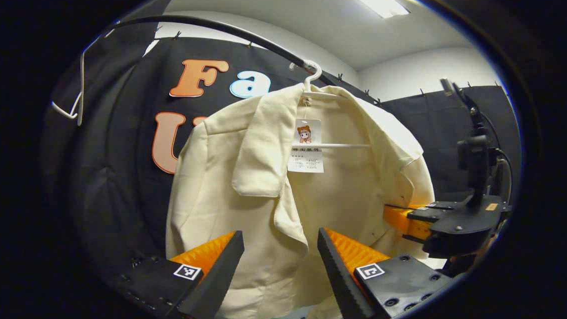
What's the camera-distance offset of the paper tag at (306, 147) beyond the cream jacket at (242, 176) in centimetres? 3.3
Find the distance between the cream jacket at (242, 176) and the paper tag at (306, 147). I need it in centimetres. 10.1
Looking at this photo, what's the depth of the spot at pixel (362, 135) in centimetres? 23.4
Which one is more distant from the lens: the spot at pixel (366, 268) or the spot at pixel (279, 71)? spot at pixel (279, 71)
I want to know how far the spot at pixel (193, 114) is from the camera. I need it in centimetres. 63.2
Between the spot at pixel (270, 135) and the spot at pixel (229, 47), which is nearer the lens? spot at pixel (270, 135)
the camera and the spot at pixel (329, 236) less than 5 cm apart? (Y/N) N
